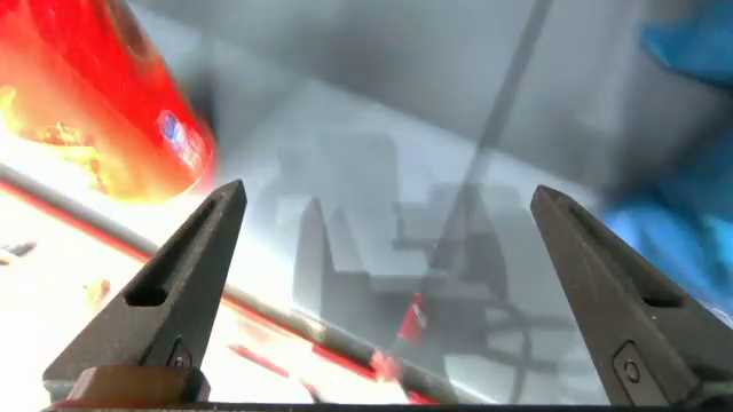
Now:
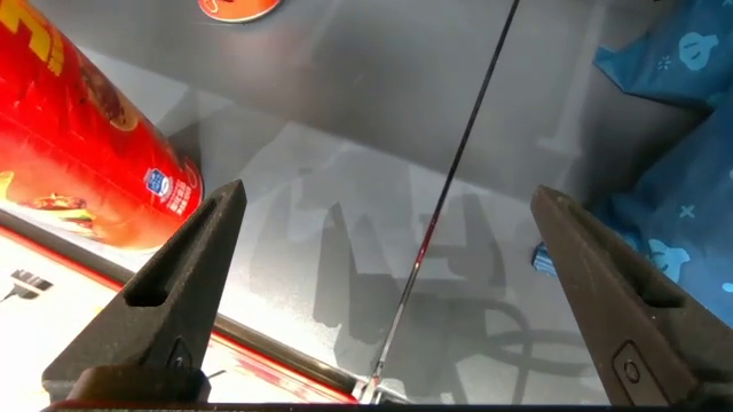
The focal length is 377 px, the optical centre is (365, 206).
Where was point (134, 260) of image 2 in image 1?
[136, 213]
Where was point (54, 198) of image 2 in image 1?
[59, 129]
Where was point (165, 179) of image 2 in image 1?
[178, 124]
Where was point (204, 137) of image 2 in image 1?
[217, 89]
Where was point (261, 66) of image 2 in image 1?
[282, 18]
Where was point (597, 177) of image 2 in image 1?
[636, 156]
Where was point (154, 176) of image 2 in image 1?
[167, 119]
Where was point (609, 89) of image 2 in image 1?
[652, 66]
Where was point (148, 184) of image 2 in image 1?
[161, 127]
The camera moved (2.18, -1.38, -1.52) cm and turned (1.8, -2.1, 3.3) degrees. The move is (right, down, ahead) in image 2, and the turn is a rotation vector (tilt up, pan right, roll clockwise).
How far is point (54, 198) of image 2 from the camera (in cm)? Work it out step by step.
Same point in image 1: (59, 129)
Lens distortion: small
Without the rotation = (59, 129) rotated by (-1.8, 2.1, -3.3) degrees = (79, 160)
Shift in y = 160 − 198 = -38 px
Pixels from centre = 160 − 206 = -46 px
Depth = (focal length × move down − pixels from centre × move ahead) / shift = (377 × (-1.38) − (-46) × (-1.52)) / (-38) = (-520.26 − 69.92) / (-38) = -590.18 / (-38) = 15.5 cm
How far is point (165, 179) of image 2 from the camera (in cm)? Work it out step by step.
Same point in image 1: (178, 124)
Lens distortion: small
Without the rotation = (178, 124) rotated by (-1.8, 2.1, -3.3) degrees = (192, 148)
Shift in y = 148 − 179 = -31 px
Pixels from centre = 148 − 206 = -58 px
Depth = (focal length × move down − pixels from centre × move ahead) / shift = (377 × (-1.38) − (-58) × (-1.52)) / (-31) = (-520.26 − 88.16) / (-31) = -608.42 / (-31) = 19.6 cm
